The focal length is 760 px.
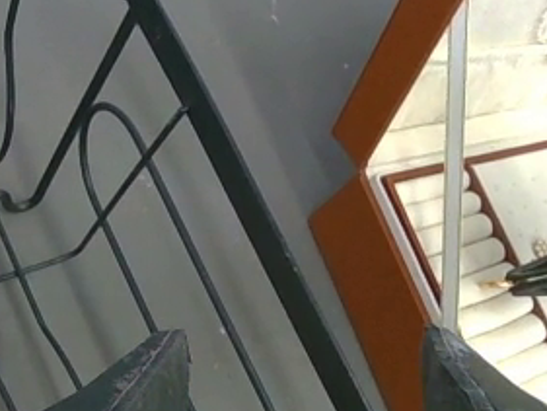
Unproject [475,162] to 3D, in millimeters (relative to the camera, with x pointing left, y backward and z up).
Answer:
(-112, -420, 23)

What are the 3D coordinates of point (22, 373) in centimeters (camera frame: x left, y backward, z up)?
(10.9, -32.8, -7.3)

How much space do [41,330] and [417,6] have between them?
21.0 centimetres

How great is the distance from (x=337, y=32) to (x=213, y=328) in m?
0.23

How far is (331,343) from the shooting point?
8.69 inches

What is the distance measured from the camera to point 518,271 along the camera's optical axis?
36.9cm

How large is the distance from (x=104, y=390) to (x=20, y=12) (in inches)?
13.39

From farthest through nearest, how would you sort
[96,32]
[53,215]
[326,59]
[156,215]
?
1. [326,59]
2. [96,32]
3. [156,215]
4. [53,215]

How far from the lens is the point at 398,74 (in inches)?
13.73

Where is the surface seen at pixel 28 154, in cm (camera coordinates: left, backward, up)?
(11.9, -37.3, 2.4)

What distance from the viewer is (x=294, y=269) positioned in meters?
0.23

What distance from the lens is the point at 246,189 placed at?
23.3 centimetres

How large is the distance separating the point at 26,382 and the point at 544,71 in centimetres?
32.1

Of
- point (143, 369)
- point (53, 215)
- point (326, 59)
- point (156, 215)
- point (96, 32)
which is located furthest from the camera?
point (326, 59)

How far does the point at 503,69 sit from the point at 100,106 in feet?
0.74

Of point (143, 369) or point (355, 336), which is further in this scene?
point (355, 336)

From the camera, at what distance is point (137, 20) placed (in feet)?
0.84

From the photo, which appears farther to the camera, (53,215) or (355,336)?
(355,336)

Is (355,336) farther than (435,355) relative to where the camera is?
Yes

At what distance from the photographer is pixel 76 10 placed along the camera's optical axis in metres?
0.42

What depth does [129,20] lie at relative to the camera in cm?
26.3

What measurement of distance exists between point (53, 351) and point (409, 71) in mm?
202

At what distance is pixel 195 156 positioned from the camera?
41.6 centimetres
